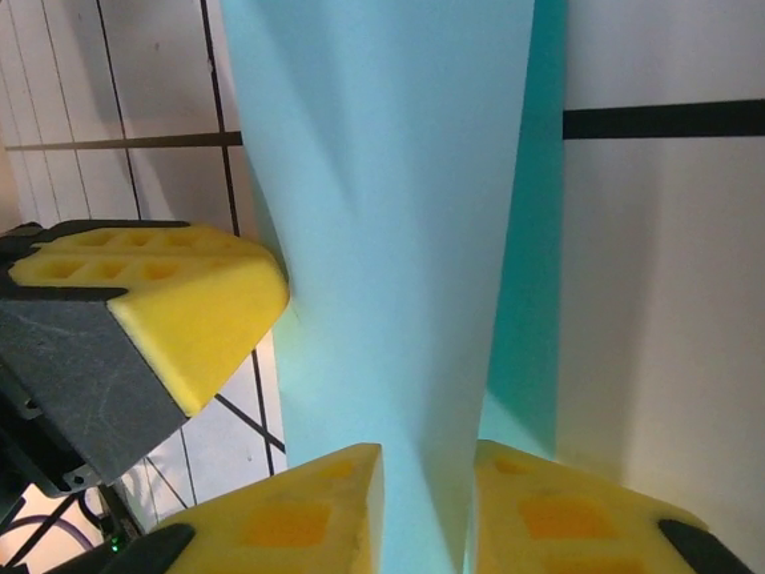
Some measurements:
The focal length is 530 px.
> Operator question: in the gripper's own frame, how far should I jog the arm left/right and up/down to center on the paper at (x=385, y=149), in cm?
left: 0.7 cm, up: 4.9 cm
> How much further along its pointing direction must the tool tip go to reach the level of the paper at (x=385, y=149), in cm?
3.1 cm
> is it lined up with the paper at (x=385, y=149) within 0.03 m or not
no
